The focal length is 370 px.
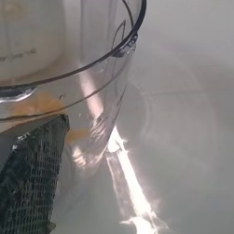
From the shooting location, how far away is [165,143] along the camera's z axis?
0.339m

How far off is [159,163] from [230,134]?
83mm

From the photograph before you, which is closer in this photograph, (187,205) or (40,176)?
(40,176)

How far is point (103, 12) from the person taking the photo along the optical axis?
22.6 cm

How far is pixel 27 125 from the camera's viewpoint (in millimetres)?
90

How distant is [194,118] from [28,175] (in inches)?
11.82

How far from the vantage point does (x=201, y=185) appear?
317 mm

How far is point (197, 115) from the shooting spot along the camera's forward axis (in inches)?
14.36

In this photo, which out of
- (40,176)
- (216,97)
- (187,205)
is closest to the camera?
(40,176)

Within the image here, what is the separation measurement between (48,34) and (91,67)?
0.213 metres

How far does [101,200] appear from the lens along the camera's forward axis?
11.77 inches

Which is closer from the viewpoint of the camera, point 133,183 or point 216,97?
point 133,183

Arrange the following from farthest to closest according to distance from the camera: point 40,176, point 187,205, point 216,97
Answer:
point 216,97 → point 187,205 → point 40,176

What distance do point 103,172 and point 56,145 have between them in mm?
222

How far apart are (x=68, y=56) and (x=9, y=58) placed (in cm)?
7.2

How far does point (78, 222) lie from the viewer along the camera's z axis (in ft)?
0.938

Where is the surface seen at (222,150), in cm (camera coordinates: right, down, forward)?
(9.9, 3.2, 34.2)

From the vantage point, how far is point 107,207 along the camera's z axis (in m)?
0.296

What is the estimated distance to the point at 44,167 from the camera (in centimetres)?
8.7

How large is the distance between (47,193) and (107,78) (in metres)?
0.076

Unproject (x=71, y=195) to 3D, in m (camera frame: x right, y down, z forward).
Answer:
(-0.035, 0.061, 0.299)

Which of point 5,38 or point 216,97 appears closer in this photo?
point 5,38

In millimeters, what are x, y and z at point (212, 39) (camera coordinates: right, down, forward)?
(117, -96, 441)
